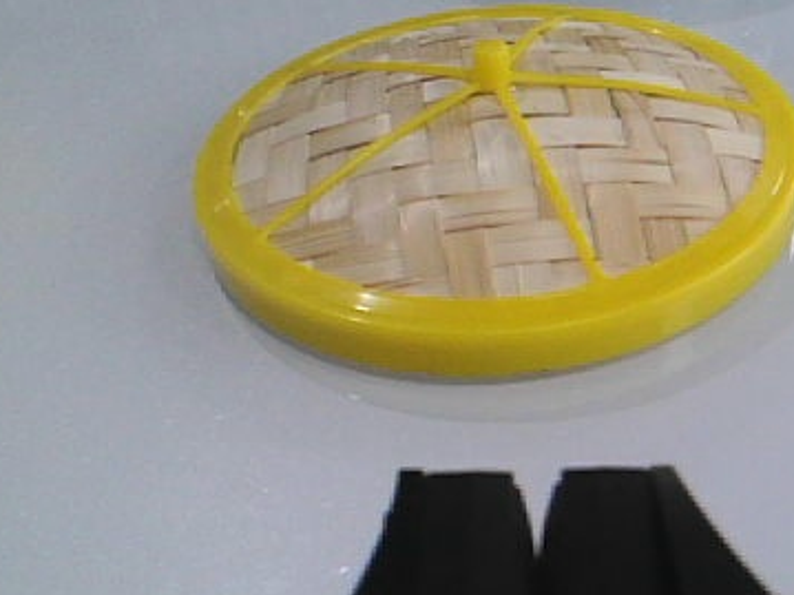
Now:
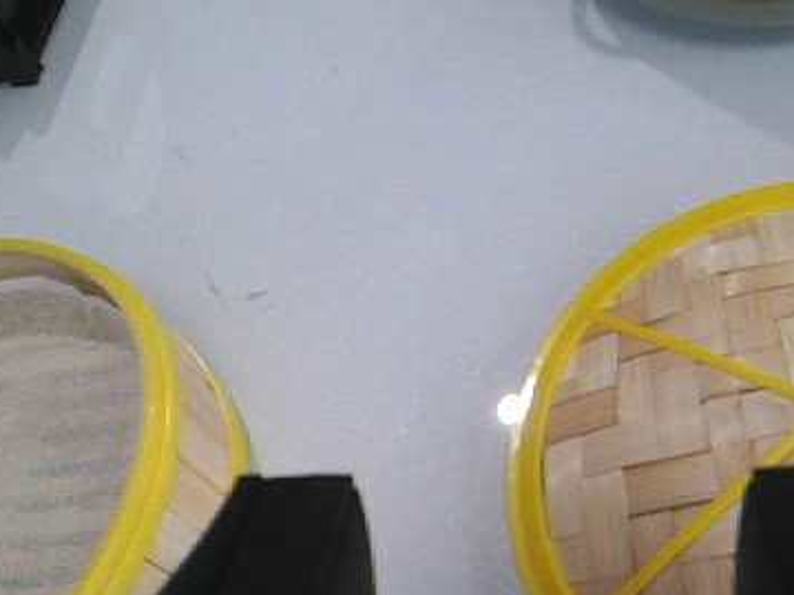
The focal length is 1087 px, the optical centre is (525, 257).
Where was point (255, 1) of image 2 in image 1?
out of view
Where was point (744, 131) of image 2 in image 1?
[461, 4]
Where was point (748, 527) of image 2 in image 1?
on the gripper
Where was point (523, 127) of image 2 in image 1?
out of view
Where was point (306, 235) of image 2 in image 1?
[43, 49]
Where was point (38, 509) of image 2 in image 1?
out of view
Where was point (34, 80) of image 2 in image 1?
out of view
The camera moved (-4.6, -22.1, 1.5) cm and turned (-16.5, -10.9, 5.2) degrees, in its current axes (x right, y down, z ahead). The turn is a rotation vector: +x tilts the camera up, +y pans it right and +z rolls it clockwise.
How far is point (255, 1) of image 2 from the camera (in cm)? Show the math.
Match in image 1: out of view, so can't triangulate
Depth ≈ 60.7 cm
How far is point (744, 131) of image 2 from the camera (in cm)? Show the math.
Match in image 1: (461, 4)
Lens distortion: small
Without the rotation = (461, 4) rotated by (16.5, 10.9, -5.2) degrees = (633, -365)
Shift in y = -365 − 131 = -496 px
Pixels from centre = -365 − 257 = -622 px
Depth = (focal length × move down − pixels from centre × move ahead) / shift = (1087 × (-22.1) − (-622) × 1.5) / (-496) = (-24022.7 − (-933)) / (-496) = -23089.7 / (-496) = 46.6 cm
